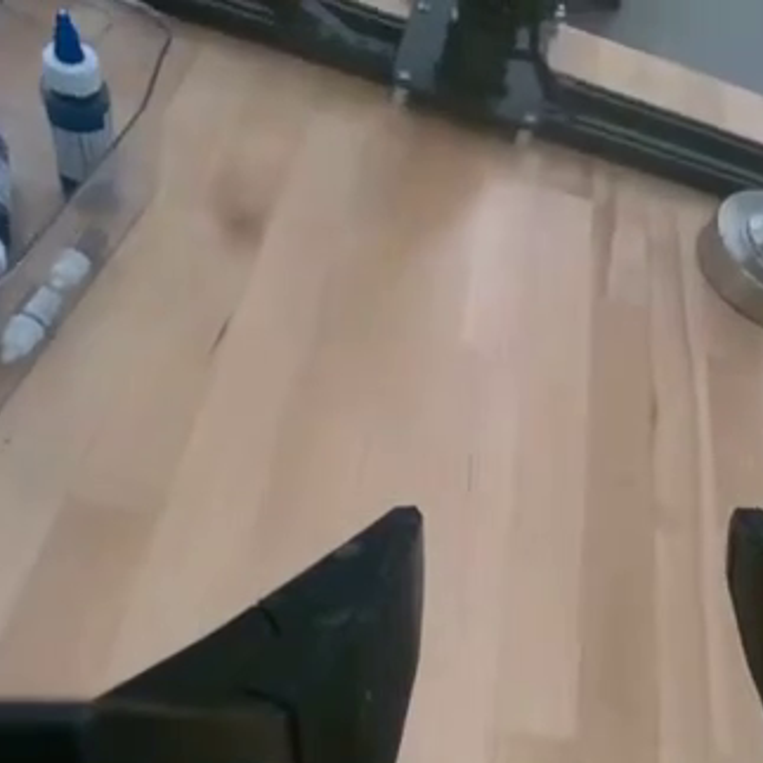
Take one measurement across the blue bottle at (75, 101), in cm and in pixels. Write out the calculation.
Physical span: about 3.3 cm
Edges: (46, 107), (106, 95)
Apparent span = sqrt((106 - 46)^2 + (107 - 95)^2) = 61 px
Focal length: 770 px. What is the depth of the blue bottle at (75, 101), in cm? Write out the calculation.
Depth = focal length * physical span / apparent span = 770 * 3.3 / 61 = 41.7 cm
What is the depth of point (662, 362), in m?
0.563
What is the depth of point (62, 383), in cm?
41.7
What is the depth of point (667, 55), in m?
2.460
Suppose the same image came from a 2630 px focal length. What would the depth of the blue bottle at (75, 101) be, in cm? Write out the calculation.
Depth = focal length * physical span / apparent span = 2630 * 3.3 / 61 = 142.3 cm
